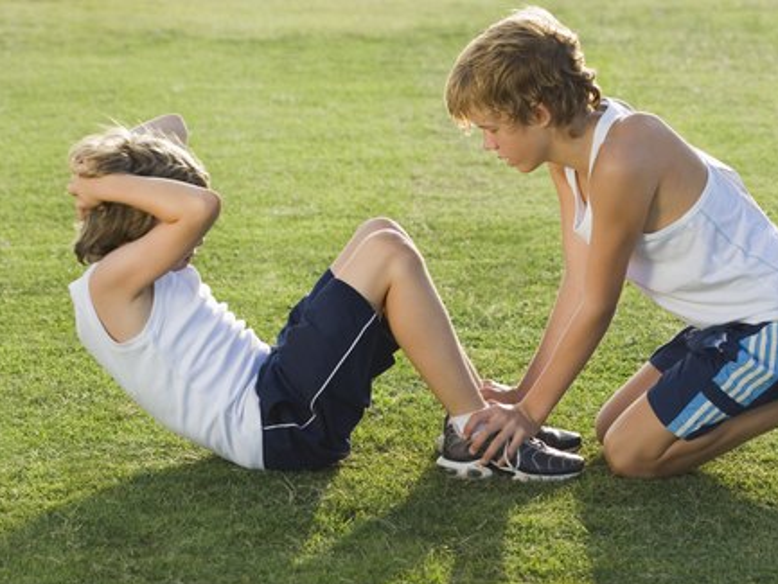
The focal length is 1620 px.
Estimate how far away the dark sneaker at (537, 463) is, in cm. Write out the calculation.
Edge pixels: (490, 463), (585, 463)
Real size parallel to the image plane ≈ 21.9 cm
Apparent size = 585 − 490 = 95 px
Distance = focal length × real size / apparent size = 1620 × 21.9 / 95 = 373.5 cm
